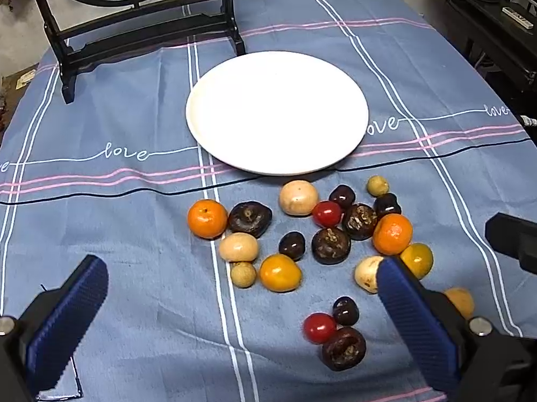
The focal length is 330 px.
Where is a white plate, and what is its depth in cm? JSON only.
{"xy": [269, 113], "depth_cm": 48.5}
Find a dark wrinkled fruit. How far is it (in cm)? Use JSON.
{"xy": [248, 218], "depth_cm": 36.5}
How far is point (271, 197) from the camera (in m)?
0.403
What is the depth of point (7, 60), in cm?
116.9
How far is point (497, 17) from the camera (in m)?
0.838
